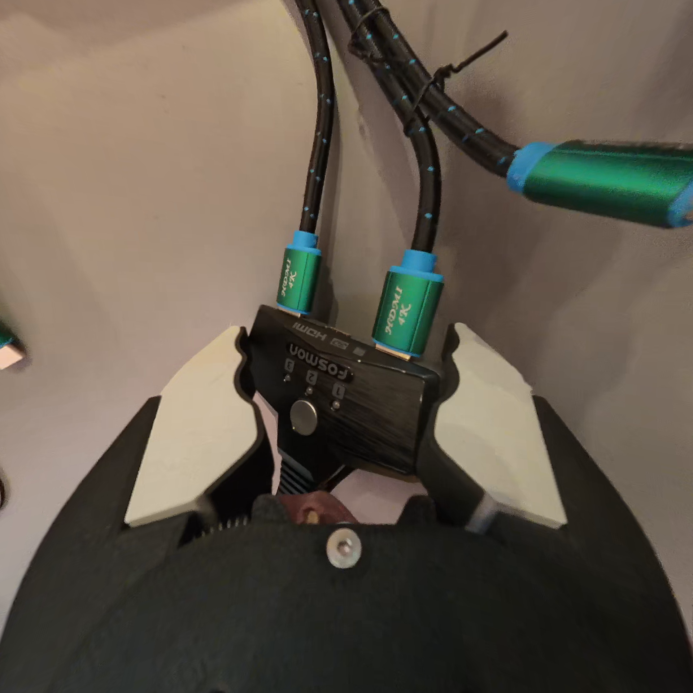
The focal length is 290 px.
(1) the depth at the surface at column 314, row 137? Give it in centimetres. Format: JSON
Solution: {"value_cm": 12.8}
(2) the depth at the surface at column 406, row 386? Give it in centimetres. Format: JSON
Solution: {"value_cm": 9.4}
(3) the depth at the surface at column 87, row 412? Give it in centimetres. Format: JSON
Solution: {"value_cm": 16.8}
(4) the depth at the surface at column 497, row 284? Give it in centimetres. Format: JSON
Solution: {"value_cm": 14.2}
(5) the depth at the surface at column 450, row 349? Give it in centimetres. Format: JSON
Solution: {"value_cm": 12.2}
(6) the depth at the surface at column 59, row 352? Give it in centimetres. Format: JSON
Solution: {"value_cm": 15.9}
